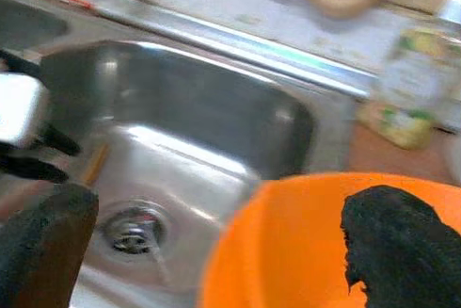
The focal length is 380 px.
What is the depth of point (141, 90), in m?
0.572
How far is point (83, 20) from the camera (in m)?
0.583
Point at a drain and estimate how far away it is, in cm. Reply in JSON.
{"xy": [134, 231], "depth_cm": 48.2}
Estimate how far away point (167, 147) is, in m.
0.589
